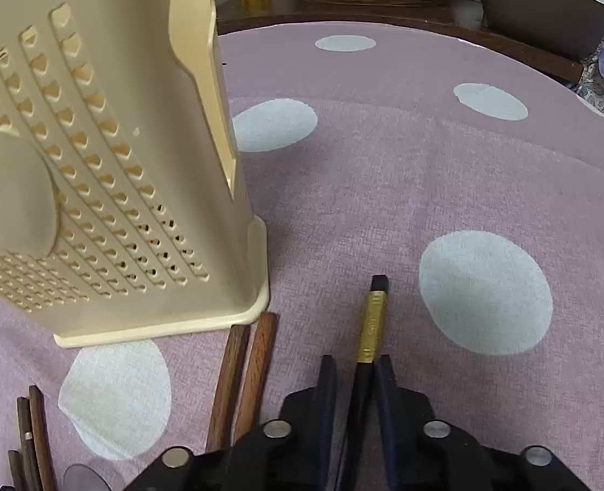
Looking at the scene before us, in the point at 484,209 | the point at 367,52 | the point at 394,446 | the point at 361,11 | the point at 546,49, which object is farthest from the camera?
the point at 361,11

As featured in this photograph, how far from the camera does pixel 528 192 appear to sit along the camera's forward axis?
0.557 ft

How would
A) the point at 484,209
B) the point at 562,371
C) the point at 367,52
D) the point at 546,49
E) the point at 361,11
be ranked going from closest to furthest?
the point at 562,371 < the point at 484,209 < the point at 367,52 < the point at 546,49 < the point at 361,11

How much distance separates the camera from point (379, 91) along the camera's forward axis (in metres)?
0.253

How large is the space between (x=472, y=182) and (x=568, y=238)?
6.7cm

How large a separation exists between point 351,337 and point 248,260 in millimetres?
52

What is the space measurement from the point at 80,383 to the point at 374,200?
0.604 feet

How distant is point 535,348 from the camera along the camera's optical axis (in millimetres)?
114

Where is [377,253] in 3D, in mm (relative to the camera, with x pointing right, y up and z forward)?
(36, -4, 154)

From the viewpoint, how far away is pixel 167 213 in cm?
8.7

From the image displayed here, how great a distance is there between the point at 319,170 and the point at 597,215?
7.26 inches

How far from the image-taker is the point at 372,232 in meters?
0.162

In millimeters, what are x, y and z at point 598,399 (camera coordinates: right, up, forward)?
(130, -66, 92)

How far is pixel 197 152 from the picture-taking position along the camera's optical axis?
0.259 ft

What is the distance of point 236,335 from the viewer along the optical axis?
0.439 ft

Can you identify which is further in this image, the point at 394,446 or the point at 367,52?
the point at 367,52

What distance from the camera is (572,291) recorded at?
0.126 meters

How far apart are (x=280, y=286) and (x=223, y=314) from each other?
0.029 m

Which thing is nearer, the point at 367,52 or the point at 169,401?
the point at 169,401

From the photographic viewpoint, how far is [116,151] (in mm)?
67

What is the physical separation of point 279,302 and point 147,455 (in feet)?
0.300

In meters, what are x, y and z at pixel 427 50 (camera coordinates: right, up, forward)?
(0.132, 0.228, 0.317)

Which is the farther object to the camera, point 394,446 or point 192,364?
point 192,364
